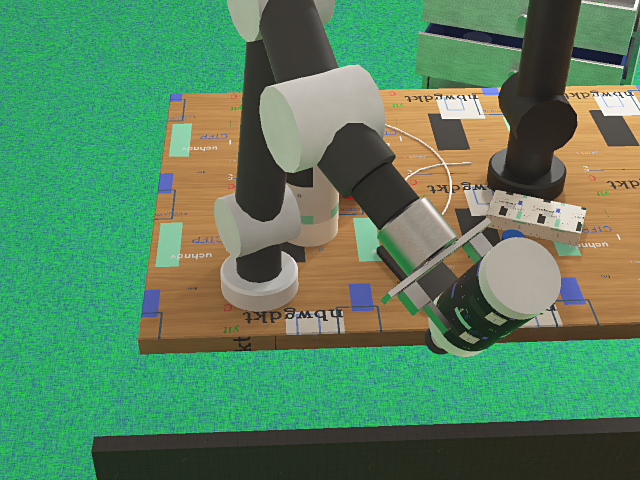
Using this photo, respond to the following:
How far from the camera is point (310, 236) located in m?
1.408

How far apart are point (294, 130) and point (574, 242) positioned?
70.2 cm

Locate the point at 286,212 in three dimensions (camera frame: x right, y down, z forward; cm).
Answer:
(-4.3, -3.5, 124.7)

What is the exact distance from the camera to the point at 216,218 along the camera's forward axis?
1.281 metres

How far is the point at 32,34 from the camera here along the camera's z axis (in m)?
3.890

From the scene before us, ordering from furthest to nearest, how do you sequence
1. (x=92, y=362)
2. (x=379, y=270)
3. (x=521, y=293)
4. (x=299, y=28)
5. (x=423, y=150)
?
(x=92, y=362), (x=423, y=150), (x=379, y=270), (x=299, y=28), (x=521, y=293)

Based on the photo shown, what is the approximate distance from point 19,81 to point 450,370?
204.3 centimetres

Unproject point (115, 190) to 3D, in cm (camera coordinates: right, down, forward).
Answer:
(-63.3, -15.3, 303.1)

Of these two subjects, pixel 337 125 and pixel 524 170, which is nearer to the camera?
pixel 337 125

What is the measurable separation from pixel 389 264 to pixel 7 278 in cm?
162.5

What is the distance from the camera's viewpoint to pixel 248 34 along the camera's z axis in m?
1.011

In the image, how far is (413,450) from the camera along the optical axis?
39.53 inches

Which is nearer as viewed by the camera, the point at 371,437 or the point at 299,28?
the point at 299,28

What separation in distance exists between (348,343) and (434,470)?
11.61 inches

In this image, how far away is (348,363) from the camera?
8.005ft

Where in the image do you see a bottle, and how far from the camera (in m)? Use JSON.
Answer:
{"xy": [495, 297], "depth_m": 0.761}

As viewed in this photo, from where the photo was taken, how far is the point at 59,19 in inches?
157.56

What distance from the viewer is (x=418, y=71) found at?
270.5cm
